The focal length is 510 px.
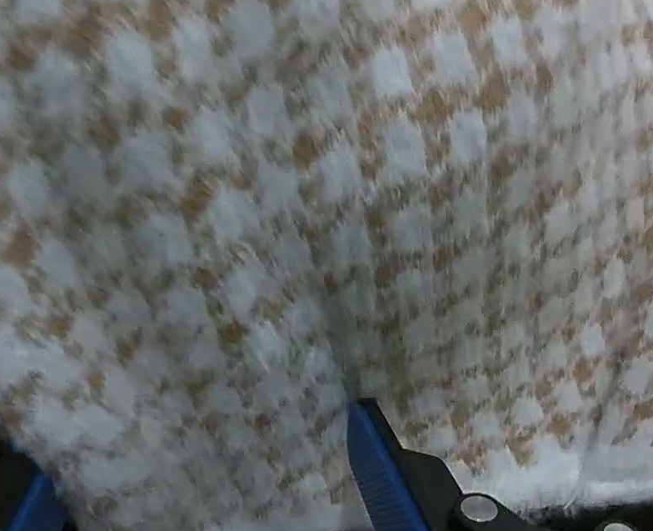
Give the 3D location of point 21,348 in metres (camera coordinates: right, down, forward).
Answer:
(-0.055, 0.015, 0.081)

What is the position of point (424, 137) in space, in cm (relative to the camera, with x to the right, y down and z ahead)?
(2.0, -2.5, 9.8)

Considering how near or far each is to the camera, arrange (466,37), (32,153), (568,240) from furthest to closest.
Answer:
(568,240)
(466,37)
(32,153)

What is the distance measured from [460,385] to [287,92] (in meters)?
0.082

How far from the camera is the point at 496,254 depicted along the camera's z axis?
114 millimetres

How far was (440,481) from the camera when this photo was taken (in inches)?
3.41

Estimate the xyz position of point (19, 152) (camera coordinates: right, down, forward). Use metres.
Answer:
(-0.050, -0.020, 0.072)

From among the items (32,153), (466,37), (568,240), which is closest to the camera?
(32,153)

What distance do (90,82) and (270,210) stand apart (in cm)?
4.0

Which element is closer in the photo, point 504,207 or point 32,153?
point 32,153

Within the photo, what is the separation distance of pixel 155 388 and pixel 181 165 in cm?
4.4

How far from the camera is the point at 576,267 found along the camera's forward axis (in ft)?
0.406

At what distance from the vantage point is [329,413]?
116 mm

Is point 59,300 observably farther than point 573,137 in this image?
No

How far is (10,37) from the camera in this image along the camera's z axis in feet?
0.212

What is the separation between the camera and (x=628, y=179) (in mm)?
120

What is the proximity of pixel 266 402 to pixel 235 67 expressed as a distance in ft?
0.224

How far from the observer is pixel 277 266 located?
0.099 m

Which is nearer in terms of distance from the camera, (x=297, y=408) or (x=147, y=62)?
(x=147, y=62)

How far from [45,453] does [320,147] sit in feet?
0.261

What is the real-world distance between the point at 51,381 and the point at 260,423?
46 mm

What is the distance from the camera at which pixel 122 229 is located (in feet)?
0.279

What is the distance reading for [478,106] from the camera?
0.099 m
